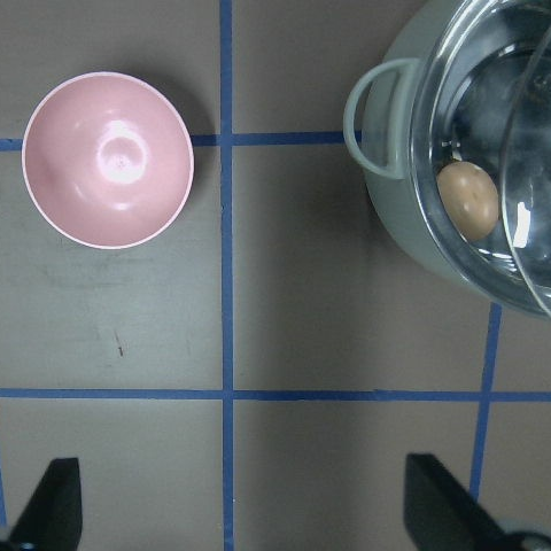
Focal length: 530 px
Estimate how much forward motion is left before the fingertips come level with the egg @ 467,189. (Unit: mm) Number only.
229
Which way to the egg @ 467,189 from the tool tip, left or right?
right
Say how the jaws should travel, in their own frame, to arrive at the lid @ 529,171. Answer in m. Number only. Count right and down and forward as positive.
[+0.241, -0.112, +0.256]
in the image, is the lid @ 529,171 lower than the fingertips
no
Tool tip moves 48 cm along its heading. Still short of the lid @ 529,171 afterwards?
no
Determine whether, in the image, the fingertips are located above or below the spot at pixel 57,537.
above
